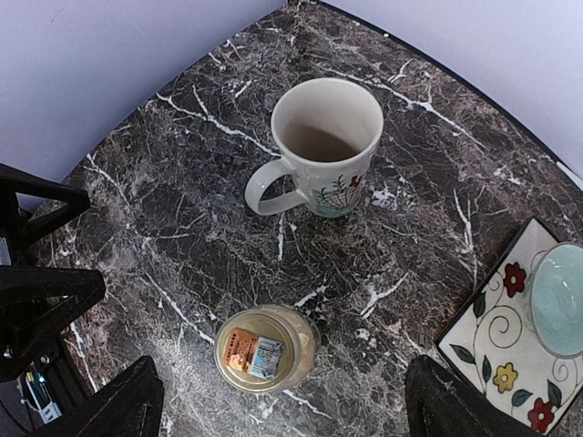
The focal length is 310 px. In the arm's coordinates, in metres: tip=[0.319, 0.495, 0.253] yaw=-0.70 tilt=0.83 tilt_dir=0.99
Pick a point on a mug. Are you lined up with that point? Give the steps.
Mug: at (326, 120)
Going straight down, the gripper lands at: (296, 366)
Gap right in the picture: about 0.025 m
Gap up in the picture: about 0.208 m
Picture right, in the arm's axes = (cos(yaw), sin(yaw)) = (cos(-0.70), sin(-0.70)) = (0.765, -0.644)
Picture up, in the arm's axes = (-sin(yaw), cos(yaw)) = (0.644, 0.765)
Move = gap right * picture right + gap up * picture up = 0.025 * (0.765, -0.644) + 0.208 * (0.644, 0.765) = (0.153, 0.143) m
Target = tip + move = (0.319, 0.495) + (0.153, 0.143) = (0.472, 0.638) m
Length of the move = sqrt(0.153^2 + 0.143^2) = 0.209 m
Lined up (within 0.02 m)? 0.209 >= 0.02, so no
